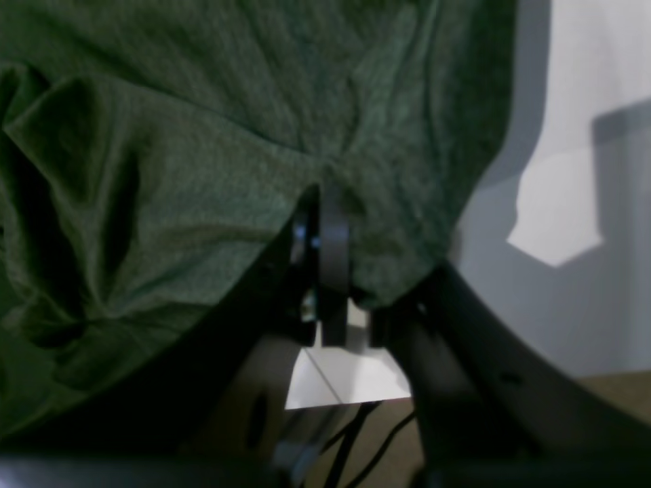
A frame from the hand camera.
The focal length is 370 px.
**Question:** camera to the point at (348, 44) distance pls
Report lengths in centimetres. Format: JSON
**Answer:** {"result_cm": 10.0}

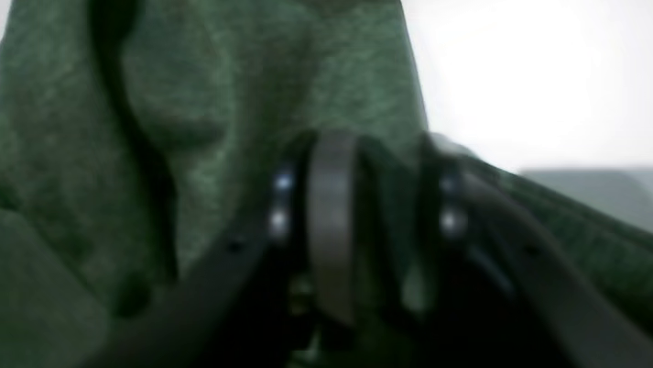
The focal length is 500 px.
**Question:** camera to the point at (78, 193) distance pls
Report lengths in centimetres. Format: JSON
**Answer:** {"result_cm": 12.9}

